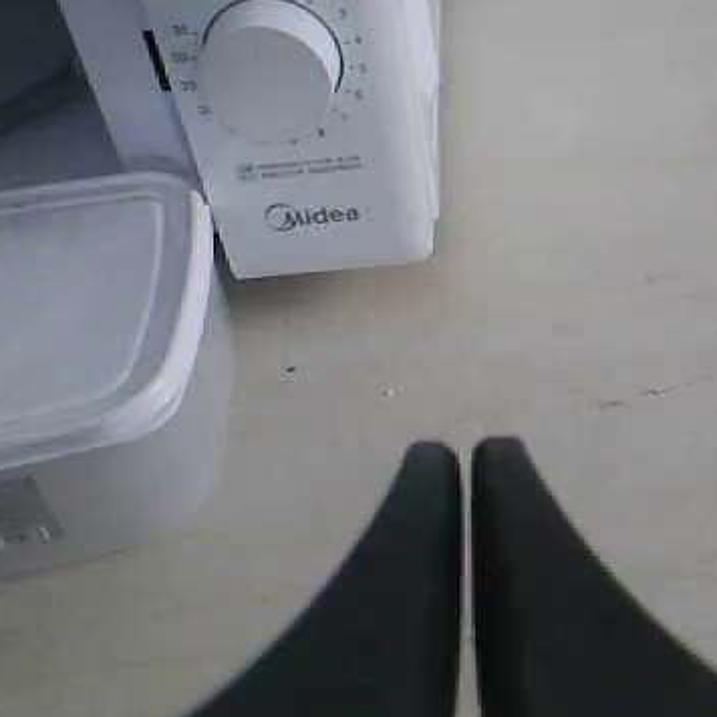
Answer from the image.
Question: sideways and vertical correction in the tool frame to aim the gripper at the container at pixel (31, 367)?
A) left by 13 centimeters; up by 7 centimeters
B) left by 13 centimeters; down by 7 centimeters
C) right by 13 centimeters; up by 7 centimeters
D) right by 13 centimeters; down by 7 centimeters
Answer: B

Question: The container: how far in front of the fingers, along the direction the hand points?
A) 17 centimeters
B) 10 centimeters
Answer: A

